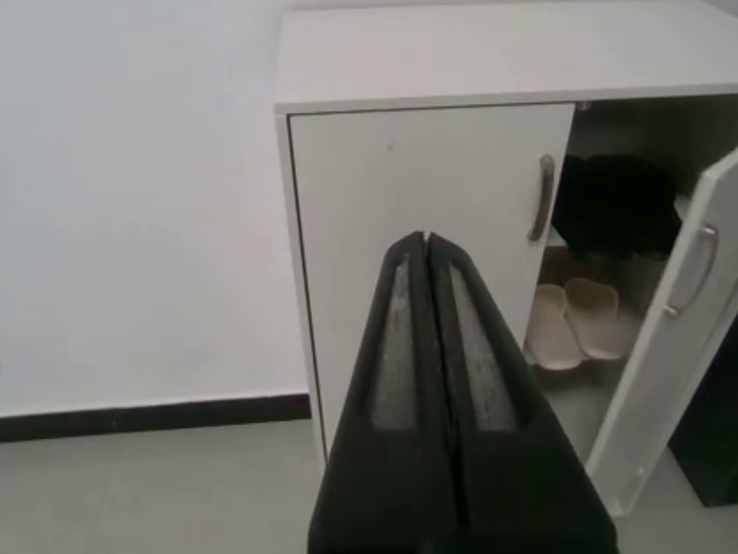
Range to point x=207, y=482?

approximately 998 millimetres

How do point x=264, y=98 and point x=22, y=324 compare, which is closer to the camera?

point x=264, y=98

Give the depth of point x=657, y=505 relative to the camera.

approximately 968 millimetres

